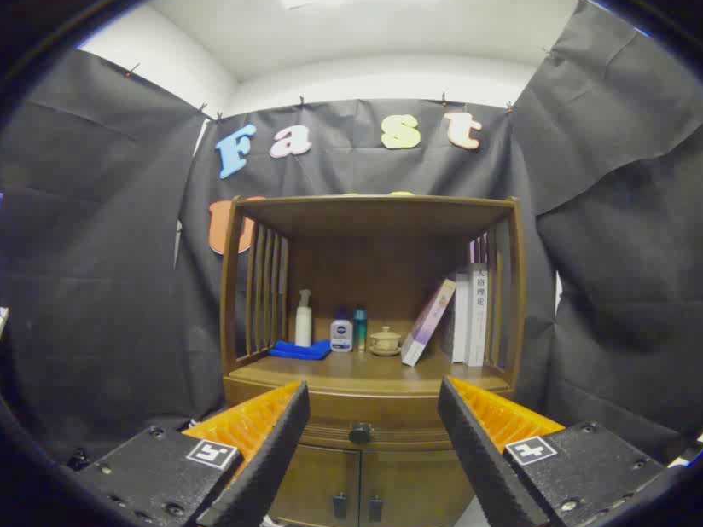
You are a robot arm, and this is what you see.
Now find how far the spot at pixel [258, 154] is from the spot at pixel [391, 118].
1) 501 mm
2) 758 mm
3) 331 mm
2
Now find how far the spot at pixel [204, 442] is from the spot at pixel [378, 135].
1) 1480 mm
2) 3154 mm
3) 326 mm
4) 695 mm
1
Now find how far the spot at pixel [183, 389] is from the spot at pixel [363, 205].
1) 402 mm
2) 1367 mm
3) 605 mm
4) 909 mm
2
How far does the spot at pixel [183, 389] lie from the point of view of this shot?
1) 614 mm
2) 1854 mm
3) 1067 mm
3
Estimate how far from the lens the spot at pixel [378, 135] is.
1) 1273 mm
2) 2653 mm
1
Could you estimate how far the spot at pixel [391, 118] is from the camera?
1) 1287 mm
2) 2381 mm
1
